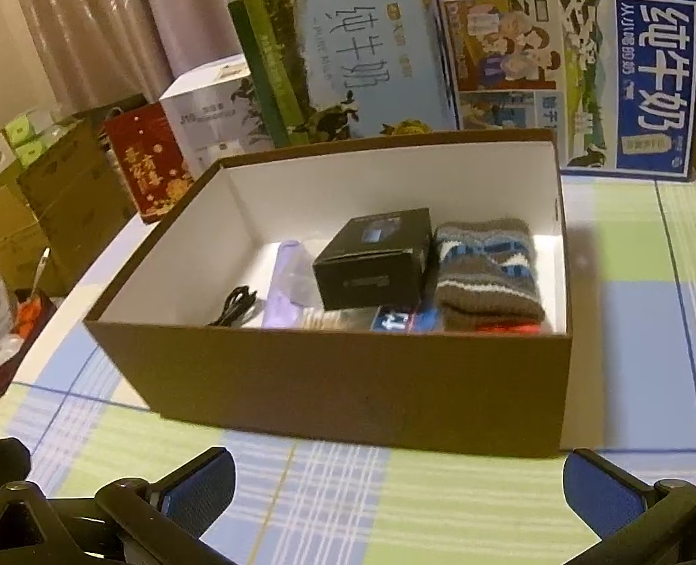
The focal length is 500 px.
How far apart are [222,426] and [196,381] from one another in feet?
0.207

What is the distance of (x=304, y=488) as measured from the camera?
334 mm

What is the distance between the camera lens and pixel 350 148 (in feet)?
1.529

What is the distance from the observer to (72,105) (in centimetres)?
173.5

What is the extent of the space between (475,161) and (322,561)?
1.151ft

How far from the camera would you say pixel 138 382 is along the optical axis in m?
0.384

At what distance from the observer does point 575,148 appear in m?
0.523

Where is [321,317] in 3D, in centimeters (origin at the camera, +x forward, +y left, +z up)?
(43.4, 2.3, -3.0)

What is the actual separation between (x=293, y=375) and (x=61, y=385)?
13.74 inches

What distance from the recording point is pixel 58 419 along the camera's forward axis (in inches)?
17.77

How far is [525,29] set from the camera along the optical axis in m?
0.455

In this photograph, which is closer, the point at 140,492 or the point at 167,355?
the point at 140,492

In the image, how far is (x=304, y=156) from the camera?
0.487m

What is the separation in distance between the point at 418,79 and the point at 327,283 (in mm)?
254

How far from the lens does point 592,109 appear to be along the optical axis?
1.584 feet

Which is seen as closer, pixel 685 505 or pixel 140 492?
pixel 685 505

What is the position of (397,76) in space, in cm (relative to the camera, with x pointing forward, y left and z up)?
(49.8, -4.7, 21.8)

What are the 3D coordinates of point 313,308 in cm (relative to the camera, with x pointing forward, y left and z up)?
(44.7, 3.1, -2.3)

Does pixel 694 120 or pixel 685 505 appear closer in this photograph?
pixel 685 505

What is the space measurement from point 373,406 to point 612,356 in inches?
7.53

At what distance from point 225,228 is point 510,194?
0.971 feet

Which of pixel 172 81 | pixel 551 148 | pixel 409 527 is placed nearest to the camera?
pixel 409 527

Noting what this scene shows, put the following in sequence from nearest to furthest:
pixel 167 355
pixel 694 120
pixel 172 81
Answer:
pixel 167 355 < pixel 694 120 < pixel 172 81
